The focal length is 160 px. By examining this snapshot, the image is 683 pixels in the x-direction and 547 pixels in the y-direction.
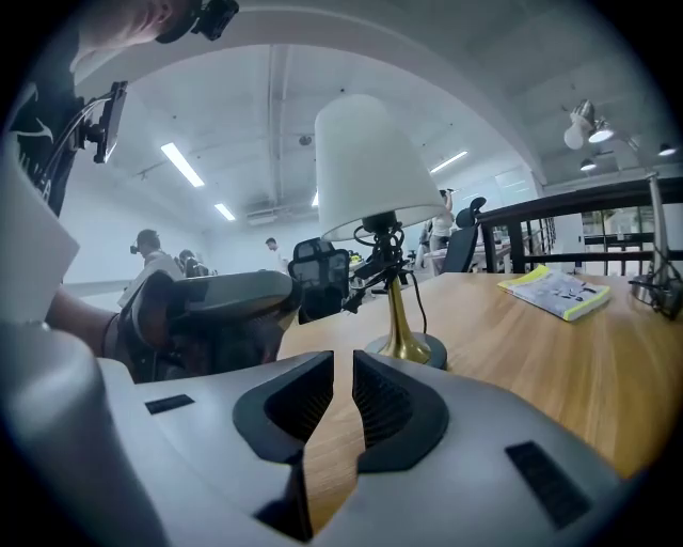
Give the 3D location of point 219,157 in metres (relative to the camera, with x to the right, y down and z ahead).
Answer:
(-2.473, -2.292, 2.336)

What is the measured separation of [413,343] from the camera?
207 millimetres

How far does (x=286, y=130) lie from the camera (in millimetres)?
2382

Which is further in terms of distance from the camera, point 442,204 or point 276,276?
point 442,204

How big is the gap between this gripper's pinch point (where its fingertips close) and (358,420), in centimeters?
13.3

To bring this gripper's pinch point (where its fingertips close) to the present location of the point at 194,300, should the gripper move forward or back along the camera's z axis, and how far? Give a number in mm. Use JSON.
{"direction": "back", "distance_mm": 20}

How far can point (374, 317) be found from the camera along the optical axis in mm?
458

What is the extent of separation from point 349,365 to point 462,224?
1.109m

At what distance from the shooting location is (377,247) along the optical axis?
0.662ft

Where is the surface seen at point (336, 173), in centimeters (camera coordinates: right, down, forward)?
(-0.7, -10.6, 15.8)

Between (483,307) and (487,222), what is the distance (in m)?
0.570

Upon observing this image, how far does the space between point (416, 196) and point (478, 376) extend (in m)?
0.239

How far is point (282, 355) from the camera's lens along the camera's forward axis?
0.340m

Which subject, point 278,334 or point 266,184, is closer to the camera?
point 278,334

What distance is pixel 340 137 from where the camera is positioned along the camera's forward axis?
0.152 metres

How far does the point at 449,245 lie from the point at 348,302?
3.950 ft

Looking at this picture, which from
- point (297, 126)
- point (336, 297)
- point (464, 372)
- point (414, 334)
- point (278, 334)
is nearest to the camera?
point (278, 334)

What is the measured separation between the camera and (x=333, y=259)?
1267mm

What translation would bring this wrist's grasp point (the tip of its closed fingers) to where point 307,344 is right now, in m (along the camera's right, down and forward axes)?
(-0.080, 0.127, 0.269)

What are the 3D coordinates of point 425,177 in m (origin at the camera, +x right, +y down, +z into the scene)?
(0.084, -0.096, 0.140)

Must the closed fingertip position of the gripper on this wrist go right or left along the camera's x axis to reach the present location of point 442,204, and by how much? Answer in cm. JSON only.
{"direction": "right", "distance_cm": 11.2}

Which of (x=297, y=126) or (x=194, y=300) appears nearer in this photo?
(x=194, y=300)

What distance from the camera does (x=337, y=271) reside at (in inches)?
49.49

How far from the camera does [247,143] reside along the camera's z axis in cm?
232.1

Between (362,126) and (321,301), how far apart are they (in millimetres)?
1219

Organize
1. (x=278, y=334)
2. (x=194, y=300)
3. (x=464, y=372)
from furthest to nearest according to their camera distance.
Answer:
(x=464, y=372) > (x=278, y=334) > (x=194, y=300)

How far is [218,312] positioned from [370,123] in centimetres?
22.8
